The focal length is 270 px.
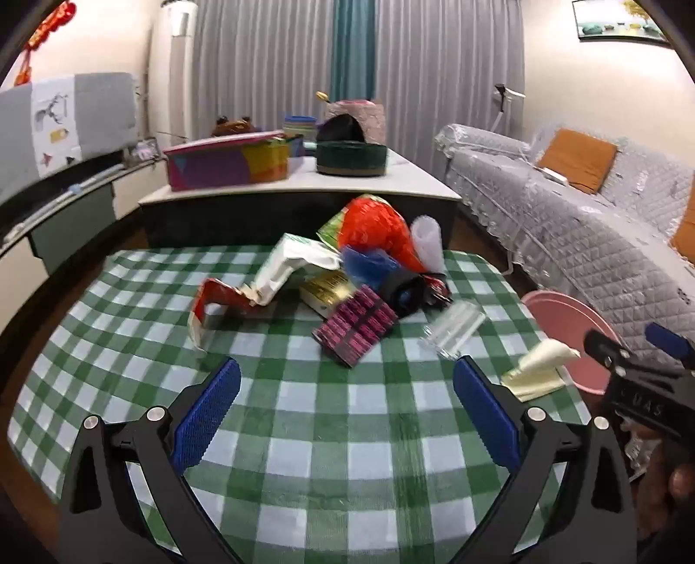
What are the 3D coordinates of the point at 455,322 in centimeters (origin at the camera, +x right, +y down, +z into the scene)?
(12.0, 4.5, 28.2)

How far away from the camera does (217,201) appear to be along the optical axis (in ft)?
1.288

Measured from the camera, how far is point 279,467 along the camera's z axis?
161mm

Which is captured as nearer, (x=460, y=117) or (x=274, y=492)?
(x=274, y=492)

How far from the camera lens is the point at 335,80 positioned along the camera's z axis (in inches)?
64.53

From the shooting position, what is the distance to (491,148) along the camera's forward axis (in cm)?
142.4

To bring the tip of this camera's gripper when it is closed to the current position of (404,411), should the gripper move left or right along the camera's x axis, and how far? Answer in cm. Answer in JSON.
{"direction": "right", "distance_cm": 4.7}

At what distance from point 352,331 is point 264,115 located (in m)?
2.203

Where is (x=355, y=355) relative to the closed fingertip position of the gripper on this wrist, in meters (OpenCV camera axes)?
(0.008, 0.033, 0.115)

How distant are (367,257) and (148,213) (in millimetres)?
427

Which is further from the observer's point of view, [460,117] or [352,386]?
[460,117]

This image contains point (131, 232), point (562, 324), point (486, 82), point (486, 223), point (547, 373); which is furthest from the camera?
point (486, 82)

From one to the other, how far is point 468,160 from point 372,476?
158.6 cm

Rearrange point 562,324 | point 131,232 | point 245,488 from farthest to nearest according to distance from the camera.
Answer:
point 131,232, point 562,324, point 245,488

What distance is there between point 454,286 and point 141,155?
188.0cm

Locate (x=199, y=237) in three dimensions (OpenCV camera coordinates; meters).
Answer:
(-0.271, -0.083, 0.430)

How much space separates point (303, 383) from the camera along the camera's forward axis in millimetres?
224

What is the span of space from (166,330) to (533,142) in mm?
2174

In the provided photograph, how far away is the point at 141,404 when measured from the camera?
0.182 meters

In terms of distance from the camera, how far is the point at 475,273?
0.360 meters

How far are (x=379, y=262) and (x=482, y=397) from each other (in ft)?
0.719

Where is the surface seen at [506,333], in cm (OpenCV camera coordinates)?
(18.3, 5.9, 26.5)

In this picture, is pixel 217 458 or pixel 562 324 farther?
pixel 562 324

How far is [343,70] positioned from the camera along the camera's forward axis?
157.9 cm

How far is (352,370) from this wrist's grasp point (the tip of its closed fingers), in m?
0.116

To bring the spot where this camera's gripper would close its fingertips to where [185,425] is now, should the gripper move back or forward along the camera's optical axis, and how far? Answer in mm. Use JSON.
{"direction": "back", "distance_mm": 70}

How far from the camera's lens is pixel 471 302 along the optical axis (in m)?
0.310
